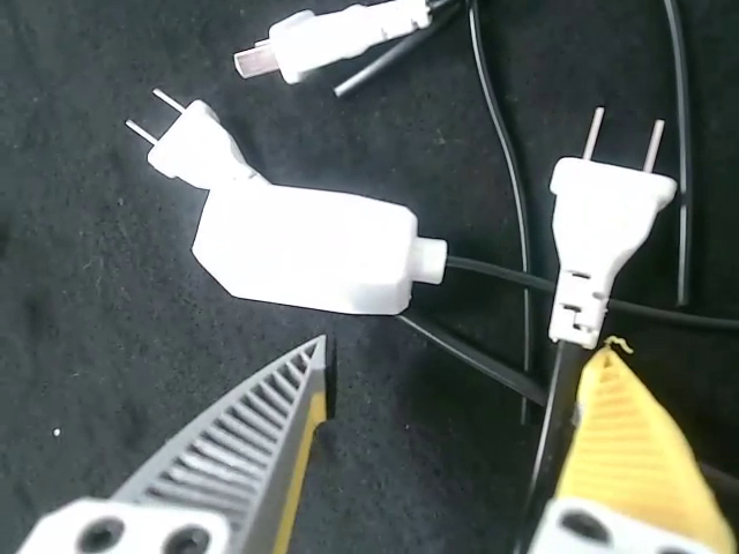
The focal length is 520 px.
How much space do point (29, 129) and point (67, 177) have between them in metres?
0.03

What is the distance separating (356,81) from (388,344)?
7.4 centimetres

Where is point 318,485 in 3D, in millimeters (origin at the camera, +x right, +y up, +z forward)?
(-11, -60, 148)

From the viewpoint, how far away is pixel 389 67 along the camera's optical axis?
147 millimetres

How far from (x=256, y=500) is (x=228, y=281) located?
6.5 cm

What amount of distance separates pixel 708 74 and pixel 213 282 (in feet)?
0.47

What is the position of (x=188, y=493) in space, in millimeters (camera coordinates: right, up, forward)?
(-26, -34, 81)

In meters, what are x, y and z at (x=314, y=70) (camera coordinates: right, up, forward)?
(-0.013, 0.059, 0.155)

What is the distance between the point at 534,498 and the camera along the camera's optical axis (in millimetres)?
116

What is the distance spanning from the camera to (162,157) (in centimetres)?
16.0

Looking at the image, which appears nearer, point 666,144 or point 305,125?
point 666,144

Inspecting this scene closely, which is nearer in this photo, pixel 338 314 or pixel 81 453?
pixel 338 314

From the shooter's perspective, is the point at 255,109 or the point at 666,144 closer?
the point at 666,144

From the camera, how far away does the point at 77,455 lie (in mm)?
180

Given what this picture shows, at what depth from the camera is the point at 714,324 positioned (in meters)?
0.12

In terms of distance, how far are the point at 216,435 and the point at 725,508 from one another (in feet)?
0.35

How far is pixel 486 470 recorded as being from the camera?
0.435ft

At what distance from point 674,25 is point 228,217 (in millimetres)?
115

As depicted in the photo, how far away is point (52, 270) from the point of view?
7.41 inches

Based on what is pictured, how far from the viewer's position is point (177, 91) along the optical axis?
17.3cm

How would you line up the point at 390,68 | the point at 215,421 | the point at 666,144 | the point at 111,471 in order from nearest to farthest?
the point at 215,421, the point at 666,144, the point at 390,68, the point at 111,471

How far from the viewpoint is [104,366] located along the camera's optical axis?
178 mm

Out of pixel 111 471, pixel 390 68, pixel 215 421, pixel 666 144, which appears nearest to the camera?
pixel 215 421
